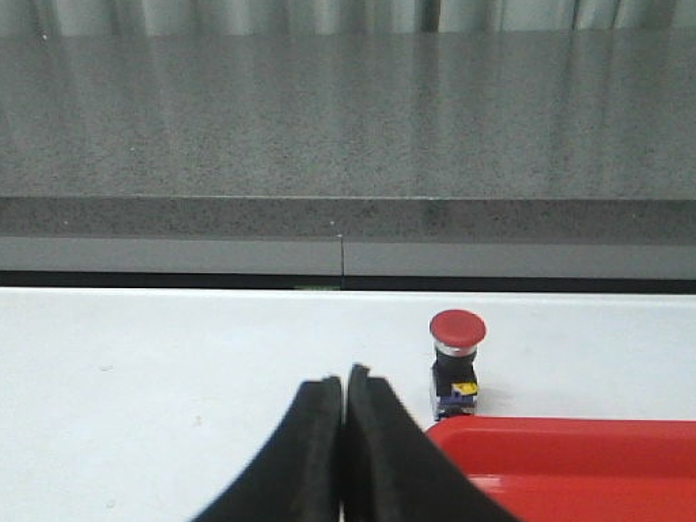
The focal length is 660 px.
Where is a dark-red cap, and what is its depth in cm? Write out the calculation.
Location: (457, 328)
Edges: (430, 328), (485, 328)
Size in pixels = 485 - 430 = 55 px
True size ~ 3.8 cm
Distance = focal length * true size / size in pixels = 660 * 3.8 / 55 = 45.6 cm
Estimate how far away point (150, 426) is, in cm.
48.6
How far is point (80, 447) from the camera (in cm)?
47.0
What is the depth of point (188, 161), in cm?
65.3
